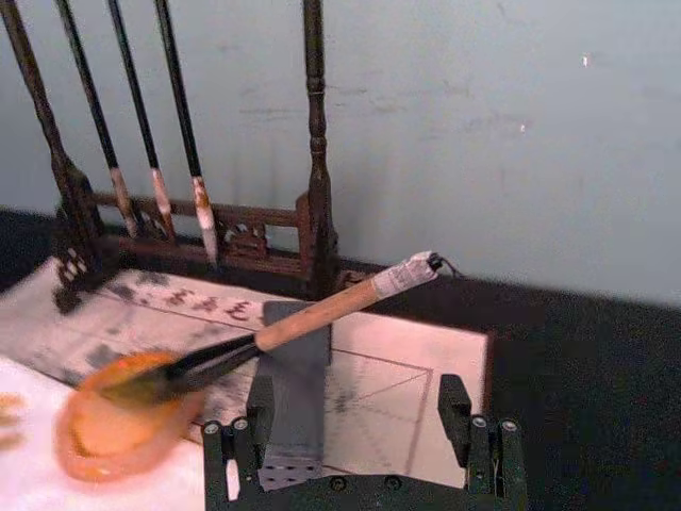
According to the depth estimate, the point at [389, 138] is sixteen inches from the camera.
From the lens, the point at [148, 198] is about fifteen inches away.
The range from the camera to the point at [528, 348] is fourteen inches.
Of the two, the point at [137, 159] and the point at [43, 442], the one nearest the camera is the point at [43, 442].
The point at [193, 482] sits ten inches from the camera.
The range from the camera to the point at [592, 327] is fourteen inches.
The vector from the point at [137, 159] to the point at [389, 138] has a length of thirteen inches.
